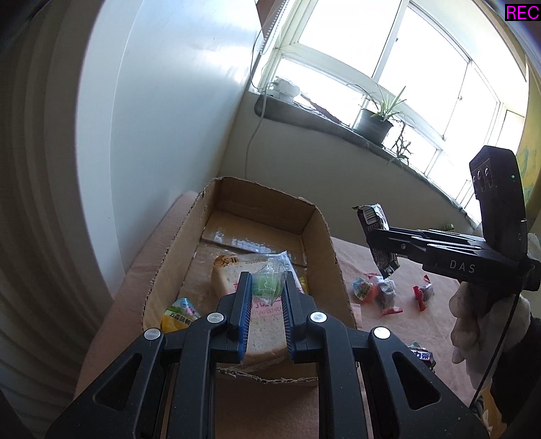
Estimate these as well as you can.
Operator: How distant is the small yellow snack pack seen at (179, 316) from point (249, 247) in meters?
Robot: 0.144
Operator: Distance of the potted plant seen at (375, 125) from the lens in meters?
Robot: 0.650
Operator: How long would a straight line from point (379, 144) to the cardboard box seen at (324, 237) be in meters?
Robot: 0.655
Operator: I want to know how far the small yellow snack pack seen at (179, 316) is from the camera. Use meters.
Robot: 0.153
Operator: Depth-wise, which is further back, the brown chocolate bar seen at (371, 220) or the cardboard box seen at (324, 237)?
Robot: cardboard box
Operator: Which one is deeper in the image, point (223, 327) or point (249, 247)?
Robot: point (249, 247)
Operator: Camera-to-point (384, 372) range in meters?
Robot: 0.045
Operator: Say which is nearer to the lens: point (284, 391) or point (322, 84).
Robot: point (284, 391)
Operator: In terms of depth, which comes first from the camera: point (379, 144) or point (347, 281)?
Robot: point (347, 281)
